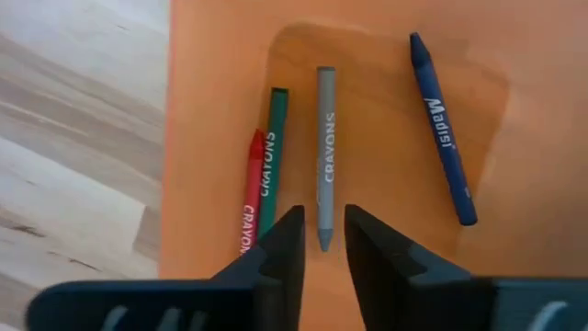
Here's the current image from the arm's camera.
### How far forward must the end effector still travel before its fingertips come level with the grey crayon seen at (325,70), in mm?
Roughly 41 mm.

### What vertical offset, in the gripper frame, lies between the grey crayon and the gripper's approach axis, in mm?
About 49 mm up.

